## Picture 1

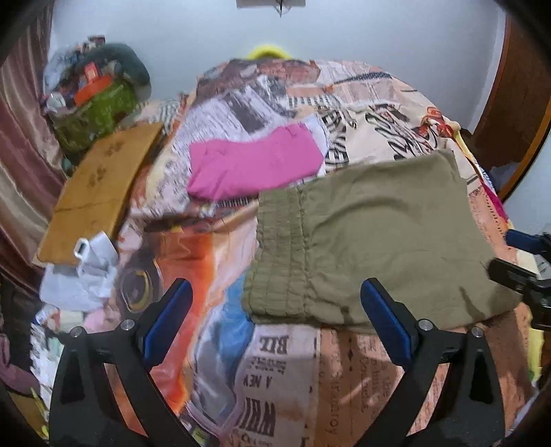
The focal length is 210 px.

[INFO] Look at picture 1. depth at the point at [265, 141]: 43.3 centimetres
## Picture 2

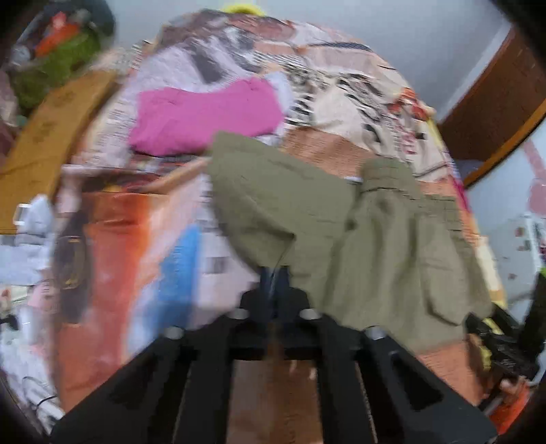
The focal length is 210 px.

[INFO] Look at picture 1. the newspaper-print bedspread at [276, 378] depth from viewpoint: 13.1 centimetres
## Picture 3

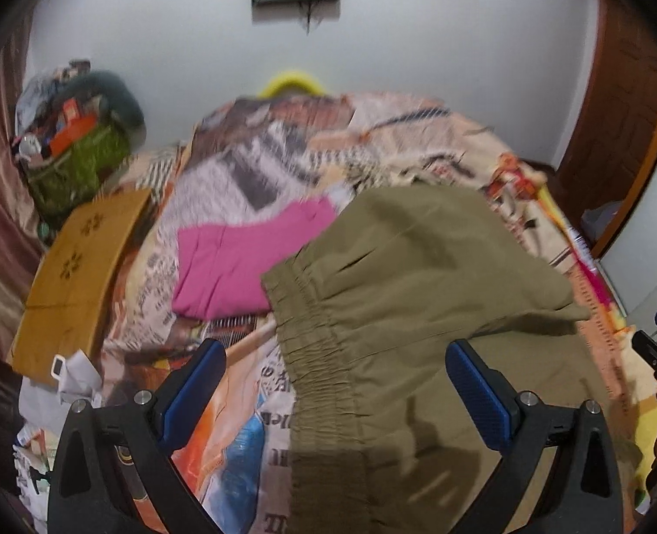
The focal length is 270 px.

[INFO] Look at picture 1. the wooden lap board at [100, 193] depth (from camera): 39.9 centimetres
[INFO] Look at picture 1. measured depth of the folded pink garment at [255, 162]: 38.6 centimetres
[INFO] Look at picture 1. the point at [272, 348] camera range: 16.0 centimetres
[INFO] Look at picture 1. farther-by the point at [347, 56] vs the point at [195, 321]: 84.9 centimetres
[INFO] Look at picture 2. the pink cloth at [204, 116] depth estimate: 29.4 centimetres
